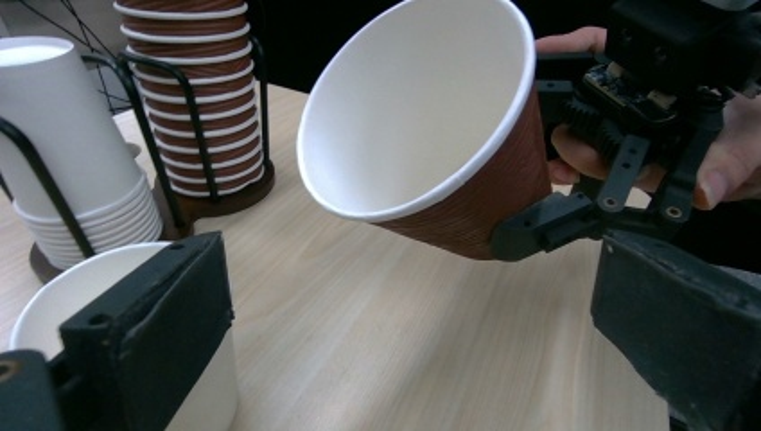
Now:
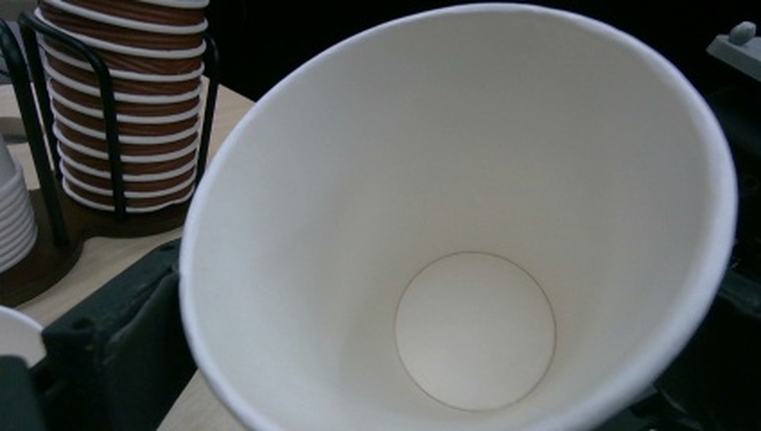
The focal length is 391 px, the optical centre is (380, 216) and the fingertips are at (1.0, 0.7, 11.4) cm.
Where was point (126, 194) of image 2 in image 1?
[216, 180]
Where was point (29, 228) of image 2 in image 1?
[157, 217]
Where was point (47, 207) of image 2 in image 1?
[167, 198]
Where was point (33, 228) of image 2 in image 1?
[159, 217]
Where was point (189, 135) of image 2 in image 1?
[252, 122]
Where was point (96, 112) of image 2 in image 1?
[184, 117]
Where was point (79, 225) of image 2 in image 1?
[188, 210]
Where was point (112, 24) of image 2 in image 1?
[183, 43]
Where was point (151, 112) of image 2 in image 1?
[223, 107]
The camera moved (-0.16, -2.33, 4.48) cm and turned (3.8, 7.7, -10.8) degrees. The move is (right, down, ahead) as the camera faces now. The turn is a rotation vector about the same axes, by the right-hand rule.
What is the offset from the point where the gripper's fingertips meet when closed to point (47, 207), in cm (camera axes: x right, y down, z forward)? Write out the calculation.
In image 1: (167, 198)
Lens distortion: small
Corrected for the turn = (167, 198) rotated by (-3.8, -7.7, 10.8) degrees = (100, 175)
Disparity in x = 100 - 47 = 53 px
Pixels from centre = 100 - 380 = -280 px
Depth = (focal length × move right - pixels from centre × move ahead) / disparity = (391 × (-0.16) - (-280) × 4.48) / 53 = (-62.56 - (-1254.4)) / 53 = 1191.84 / 53 = 22.5 cm
Right of the camera ≈ -19.4 cm
Down from the camera ≈ -0.5 cm
From the fingertips = (right, down, depth) - fingertips = (-19.4, -0.5, 22.5) - (1.0, 0.7, 11.4) = (-20.4, -1.2, 11.1) cm
Would the fingertips close on that exact spot? no
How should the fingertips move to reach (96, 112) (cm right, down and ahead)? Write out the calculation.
In image 1: (184, 117)
Lens distortion: small
Corrected for the turn = (184, 117) rotated by (-3.8, -7.7, 10.8) degrees = (140, 96)
Disparity in x = 140 - 96 = 44 px
Pixels from centre = 140 - 380 = -240 px
Depth = (focal length × move right - pixels from centre × move ahead) / disparity = (391 × (-0.16) - (-240) × 4.48) / 44 = (-62.56 - (-1075.2)) / 44 = 1012.64 / 44 = 23.0 cm
Right of the camera ≈ -17.0 cm
Down from the camera ≈ -6.1 cm
From the fingertips = (right, down, depth) - fingertips = (-17.0, -6.1, 23.0) - (1.0, 0.7, 11.4) = (-18.0, -6.8, 11.6) cm
Would the fingertips close on that exact spot? no
